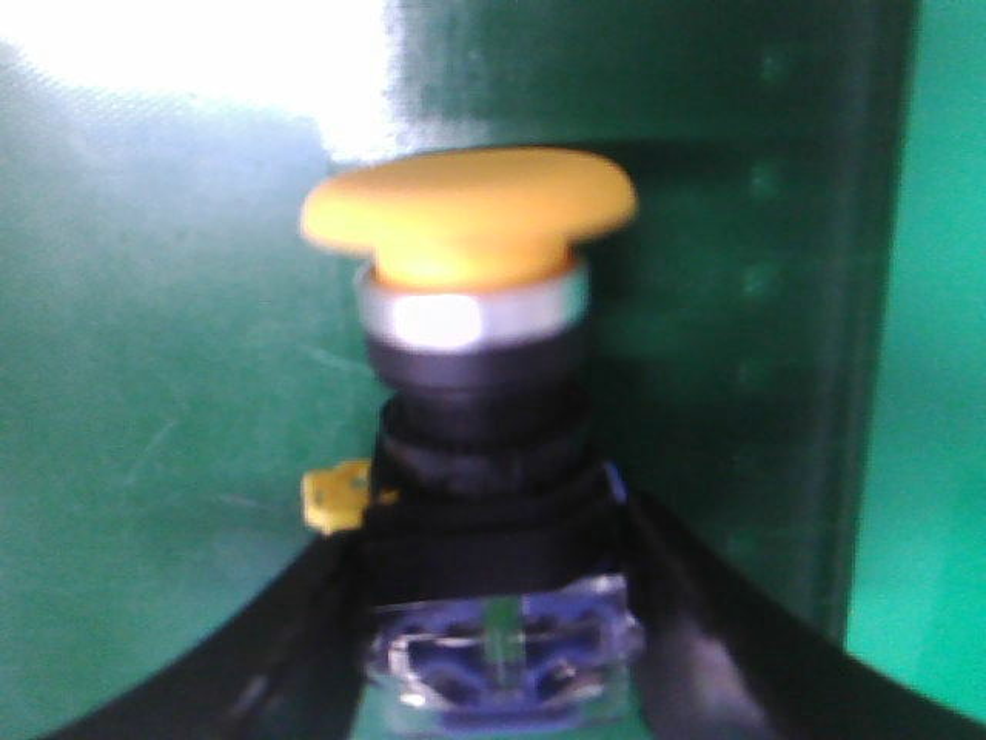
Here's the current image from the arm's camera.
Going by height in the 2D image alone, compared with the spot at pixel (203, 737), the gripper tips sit higher.
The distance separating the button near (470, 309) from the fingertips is 2.0 inches.
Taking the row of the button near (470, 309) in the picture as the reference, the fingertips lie below it.
